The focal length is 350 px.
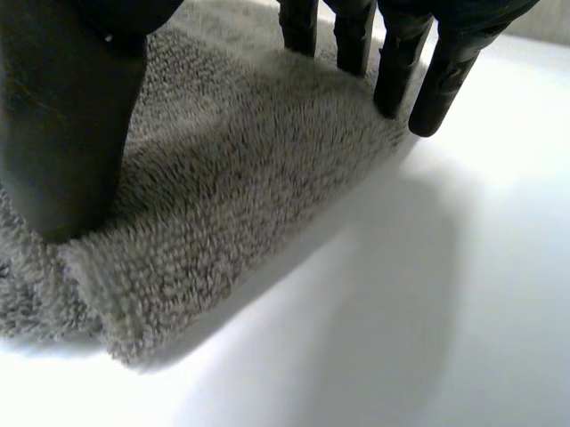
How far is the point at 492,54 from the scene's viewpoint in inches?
16.10

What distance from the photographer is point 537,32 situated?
0.482 metres

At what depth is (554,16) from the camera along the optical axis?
0.465 m

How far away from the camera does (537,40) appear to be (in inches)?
18.75

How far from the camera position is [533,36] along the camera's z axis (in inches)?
19.15
